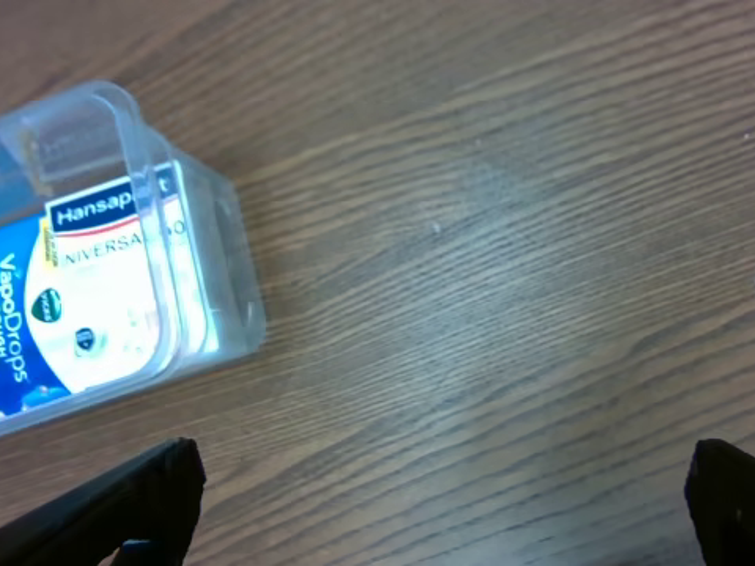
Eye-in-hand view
Prompt: From the wrist camera, does the white Hansaplast box seen at (110,269) show up left or right of the gripper?
Response: For the white Hansaplast box seen at (110,269), it's left.

Prompt: Forward gap along the approach axis between gripper tips and the white Hansaplast box seen at (110,269) in centimeters?
Response: Close to 16.9 centimetres.

